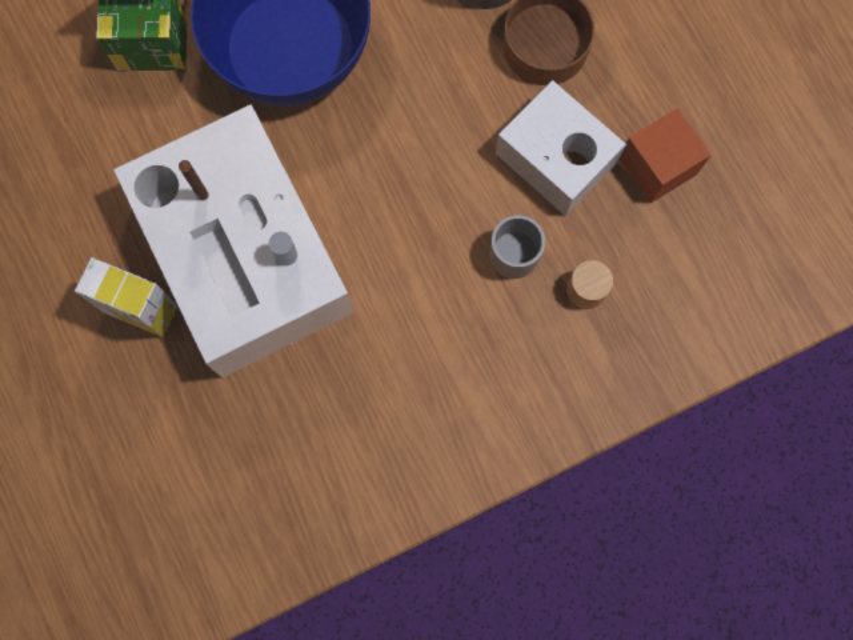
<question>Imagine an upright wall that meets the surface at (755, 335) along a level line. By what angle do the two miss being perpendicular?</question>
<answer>0 deg</answer>
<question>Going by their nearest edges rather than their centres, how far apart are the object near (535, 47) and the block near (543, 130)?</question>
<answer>1.3 cm</answer>
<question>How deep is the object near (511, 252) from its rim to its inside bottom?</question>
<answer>3.5 cm</answer>
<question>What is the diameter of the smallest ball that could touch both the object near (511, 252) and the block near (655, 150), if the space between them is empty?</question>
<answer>9.7 cm</answer>
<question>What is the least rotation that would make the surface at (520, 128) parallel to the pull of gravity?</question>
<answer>90 deg</answer>
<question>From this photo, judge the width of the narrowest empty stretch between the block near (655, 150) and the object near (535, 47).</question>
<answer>7.9 cm</answer>
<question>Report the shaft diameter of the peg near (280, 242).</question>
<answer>1.7 cm</answer>
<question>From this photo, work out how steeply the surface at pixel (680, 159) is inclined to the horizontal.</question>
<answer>0 deg</answer>
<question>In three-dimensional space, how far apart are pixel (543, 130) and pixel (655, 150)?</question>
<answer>8.8 cm</answer>
